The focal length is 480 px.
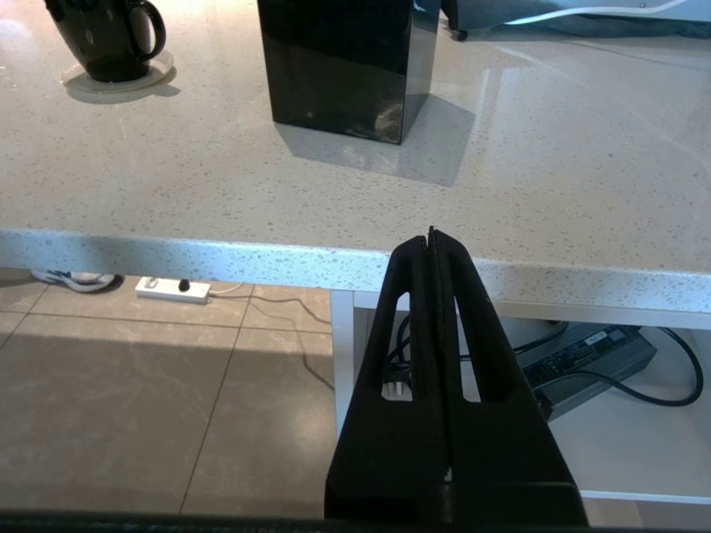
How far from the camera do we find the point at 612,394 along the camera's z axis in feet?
2.171

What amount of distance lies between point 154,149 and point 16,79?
20.6 centimetres

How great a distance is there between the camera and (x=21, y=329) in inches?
48.69

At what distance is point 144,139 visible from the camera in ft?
1.371

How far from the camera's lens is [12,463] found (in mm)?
1007

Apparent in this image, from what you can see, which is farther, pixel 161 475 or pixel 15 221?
pixel 161 475

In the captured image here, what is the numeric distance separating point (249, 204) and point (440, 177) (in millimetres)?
149

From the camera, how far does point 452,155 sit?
406mm

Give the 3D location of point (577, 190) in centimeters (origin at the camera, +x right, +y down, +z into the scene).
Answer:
(17.7, -6.0, 36.8)

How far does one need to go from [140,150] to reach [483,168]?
0.283m

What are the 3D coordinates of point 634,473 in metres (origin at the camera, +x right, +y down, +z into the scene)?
(0.369, 0.274, 0.601)

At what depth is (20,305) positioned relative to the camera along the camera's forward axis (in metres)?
1.299

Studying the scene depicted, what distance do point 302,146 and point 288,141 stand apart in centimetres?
1.5

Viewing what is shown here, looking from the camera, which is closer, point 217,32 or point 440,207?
point 440,207

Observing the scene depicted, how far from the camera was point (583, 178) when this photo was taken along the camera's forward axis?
15.02 inches

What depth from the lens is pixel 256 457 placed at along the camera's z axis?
3.251 feet

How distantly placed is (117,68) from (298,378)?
30.25 inches

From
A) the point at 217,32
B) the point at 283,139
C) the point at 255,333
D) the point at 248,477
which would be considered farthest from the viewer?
the point at 255,333

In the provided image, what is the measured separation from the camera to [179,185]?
14.68 inches

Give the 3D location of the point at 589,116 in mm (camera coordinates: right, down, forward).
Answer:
(234, -149, 459)

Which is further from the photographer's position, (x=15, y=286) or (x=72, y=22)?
(x=15, y=286)

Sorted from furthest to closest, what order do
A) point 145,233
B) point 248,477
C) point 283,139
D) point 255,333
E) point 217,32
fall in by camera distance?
point 255,333
point 248,477
point 217,32
point 283,139
point 145,233

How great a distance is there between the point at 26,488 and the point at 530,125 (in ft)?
3.650
